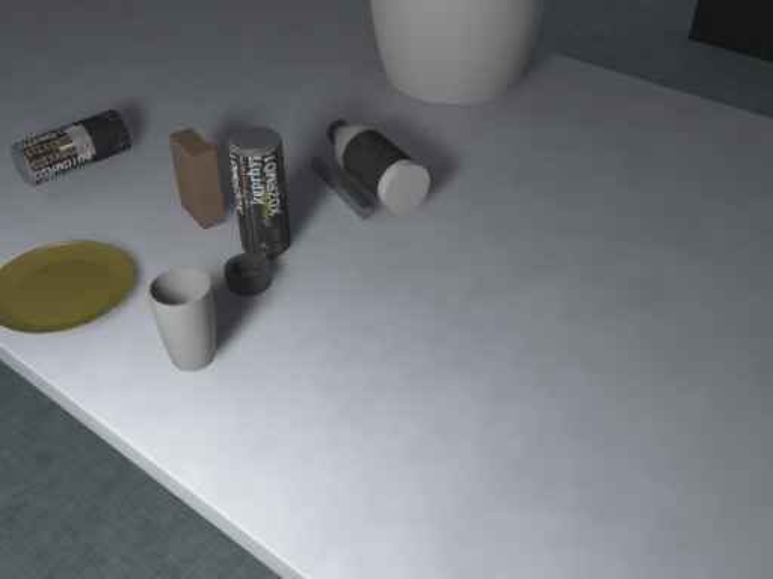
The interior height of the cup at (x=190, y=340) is 8.0 cm.
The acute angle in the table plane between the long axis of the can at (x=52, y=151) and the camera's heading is 48 deg.
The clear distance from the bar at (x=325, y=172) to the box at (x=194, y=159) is 13.4 cm.
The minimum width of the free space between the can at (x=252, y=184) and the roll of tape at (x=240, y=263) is 1.0 cm.
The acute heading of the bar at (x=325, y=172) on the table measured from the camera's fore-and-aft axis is 32 deg.
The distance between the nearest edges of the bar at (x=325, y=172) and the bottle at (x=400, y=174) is 1.3 cm.
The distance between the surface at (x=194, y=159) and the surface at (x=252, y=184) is 8.9 cm.
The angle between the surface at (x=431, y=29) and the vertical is 5 deg.
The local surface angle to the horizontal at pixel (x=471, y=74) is 77 deg.
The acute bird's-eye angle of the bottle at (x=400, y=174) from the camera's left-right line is 57 deg.
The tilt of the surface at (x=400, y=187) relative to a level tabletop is 90 deg.
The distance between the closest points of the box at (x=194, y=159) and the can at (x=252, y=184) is 4.1 cm.
